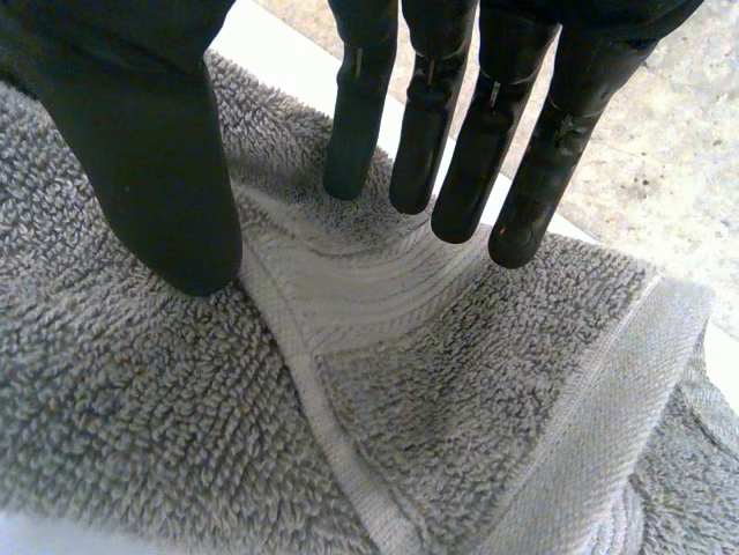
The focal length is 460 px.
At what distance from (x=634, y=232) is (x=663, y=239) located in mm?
28

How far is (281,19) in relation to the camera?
69.1 cm

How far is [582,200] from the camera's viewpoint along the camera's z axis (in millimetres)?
507

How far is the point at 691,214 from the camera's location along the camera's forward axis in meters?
0.455

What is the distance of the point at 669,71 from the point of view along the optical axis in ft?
1.451

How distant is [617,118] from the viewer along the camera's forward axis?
475 mm

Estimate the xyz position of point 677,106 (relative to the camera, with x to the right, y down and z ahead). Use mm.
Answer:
(308, -164, 444)

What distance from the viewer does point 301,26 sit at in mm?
672

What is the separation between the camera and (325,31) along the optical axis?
0.652 metres

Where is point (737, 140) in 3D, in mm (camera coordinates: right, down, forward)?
(351, -126, 425)

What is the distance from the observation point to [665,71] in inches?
17.49

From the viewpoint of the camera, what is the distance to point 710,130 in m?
0.434

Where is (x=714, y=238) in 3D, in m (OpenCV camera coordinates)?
(0.348, -0.035, 0.449)
